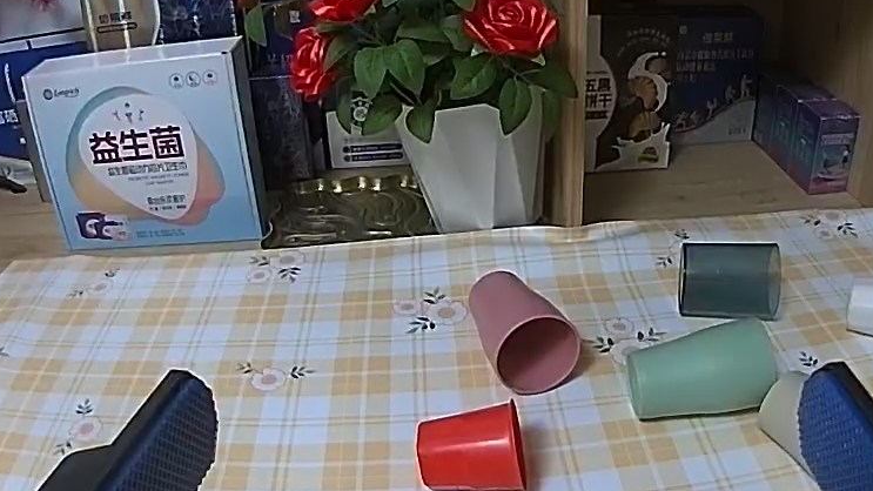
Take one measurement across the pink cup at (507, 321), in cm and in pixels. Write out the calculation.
Physical size ≈ 11.3 cm
Edges: (473, 285), (563, 381)
Size in the image = sqrt((563 - 473)^2 + (381 - 285)^2) = 132 px
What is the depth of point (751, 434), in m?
0.510
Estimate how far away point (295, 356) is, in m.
0.605
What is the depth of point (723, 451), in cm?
49.5
